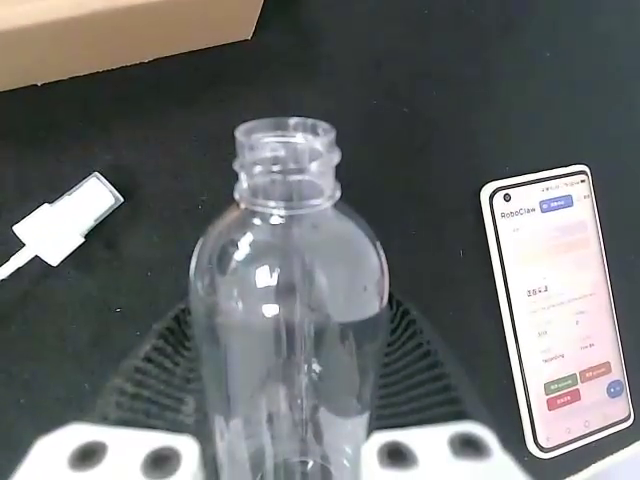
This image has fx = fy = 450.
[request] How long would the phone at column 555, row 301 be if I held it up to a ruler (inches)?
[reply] 7 inches
